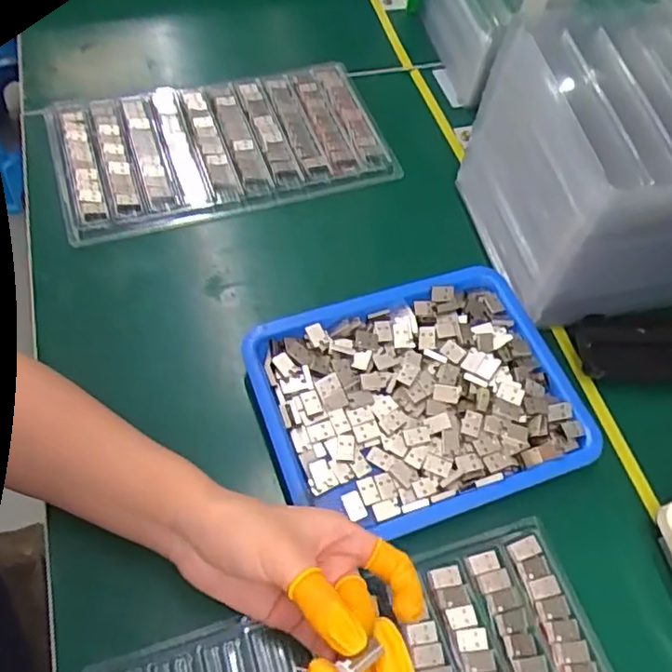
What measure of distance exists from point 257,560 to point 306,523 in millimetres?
32

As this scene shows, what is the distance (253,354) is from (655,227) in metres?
0.285

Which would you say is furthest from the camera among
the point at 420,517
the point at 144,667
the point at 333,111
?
the point at 333,111

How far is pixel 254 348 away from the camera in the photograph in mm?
449

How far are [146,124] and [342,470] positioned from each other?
38.0cm

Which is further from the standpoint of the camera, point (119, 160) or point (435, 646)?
point (119, 160)

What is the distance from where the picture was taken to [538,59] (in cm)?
46.0

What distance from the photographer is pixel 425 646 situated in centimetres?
37.1

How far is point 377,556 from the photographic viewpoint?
0.346m

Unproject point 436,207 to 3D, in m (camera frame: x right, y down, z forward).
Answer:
(0.124, -0.160, 0.771)

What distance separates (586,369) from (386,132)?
40.0cm

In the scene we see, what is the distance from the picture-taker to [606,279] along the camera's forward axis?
449 mm

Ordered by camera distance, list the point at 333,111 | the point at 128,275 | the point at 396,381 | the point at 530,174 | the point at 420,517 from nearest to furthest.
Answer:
the point at 420,517, the point at 396,381, the point at 128,275, the point at 530,174, the point at 333,111

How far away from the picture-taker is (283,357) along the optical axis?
1.478ft

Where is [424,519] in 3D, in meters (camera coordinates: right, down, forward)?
(0.057, 0.118, 0.398)

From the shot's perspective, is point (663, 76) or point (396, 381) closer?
point (396, 381)

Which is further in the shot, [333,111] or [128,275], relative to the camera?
[333,111]

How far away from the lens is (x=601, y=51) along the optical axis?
0.469 metres

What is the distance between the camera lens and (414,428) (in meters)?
0.437

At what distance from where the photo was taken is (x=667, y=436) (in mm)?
501

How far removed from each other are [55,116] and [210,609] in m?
0.465

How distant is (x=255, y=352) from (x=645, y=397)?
310 millimetres

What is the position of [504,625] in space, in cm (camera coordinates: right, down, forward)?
(10.3, 17.7, 37.9)
